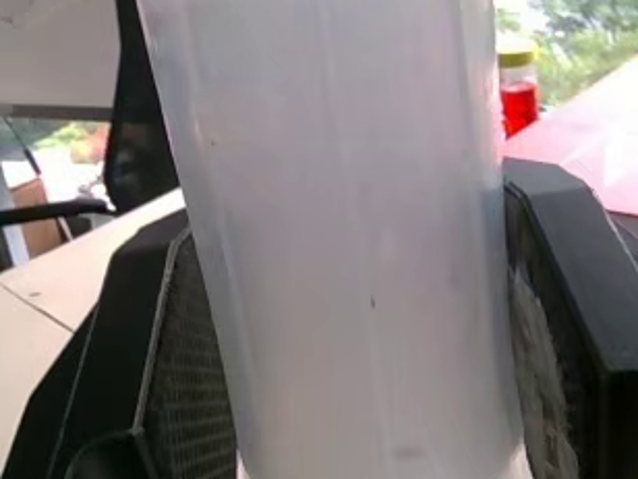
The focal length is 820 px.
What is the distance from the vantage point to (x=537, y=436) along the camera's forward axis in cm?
8.6

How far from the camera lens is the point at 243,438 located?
0.312 feet

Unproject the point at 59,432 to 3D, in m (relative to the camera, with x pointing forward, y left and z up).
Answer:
(0.066, 0.021, -0.015)

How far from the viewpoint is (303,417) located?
8.8cm

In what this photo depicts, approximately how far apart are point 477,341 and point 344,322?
0.046 feet

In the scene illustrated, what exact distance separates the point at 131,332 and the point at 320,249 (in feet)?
0.064

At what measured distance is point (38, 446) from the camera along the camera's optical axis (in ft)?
0.216

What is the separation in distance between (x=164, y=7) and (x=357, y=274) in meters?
0.032

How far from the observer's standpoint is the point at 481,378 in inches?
3.42

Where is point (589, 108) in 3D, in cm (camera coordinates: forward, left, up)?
(45.5, -14.9, 7.2)

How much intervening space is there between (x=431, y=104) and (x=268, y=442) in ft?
0.138

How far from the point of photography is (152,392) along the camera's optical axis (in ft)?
0.231

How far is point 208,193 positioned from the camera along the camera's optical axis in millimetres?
83

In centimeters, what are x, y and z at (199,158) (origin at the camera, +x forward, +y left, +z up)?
(8.2, 1.2, 0.8)

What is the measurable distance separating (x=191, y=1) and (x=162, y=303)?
30 mm

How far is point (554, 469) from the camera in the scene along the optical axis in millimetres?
81

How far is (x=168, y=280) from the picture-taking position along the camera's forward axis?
0.085 metres

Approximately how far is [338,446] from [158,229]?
3.2 cm
